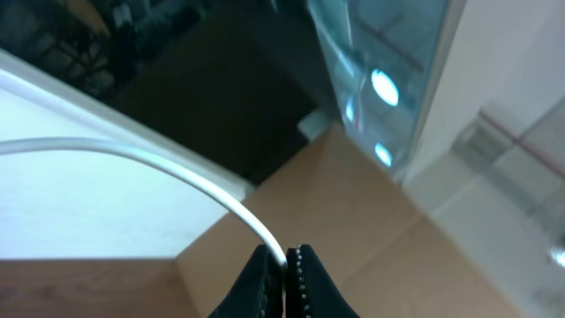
- the spot at pixel (403, 207) depth estimate: 84.8 cm
- the spot at pixel (541, 109) to the spot at pixel (340, 132) straight line: 245.8 cm
- less depth (the spot at pixel (145, 55) vs the spot at pixel (340, 132)): the spot at pixel (340, 132)
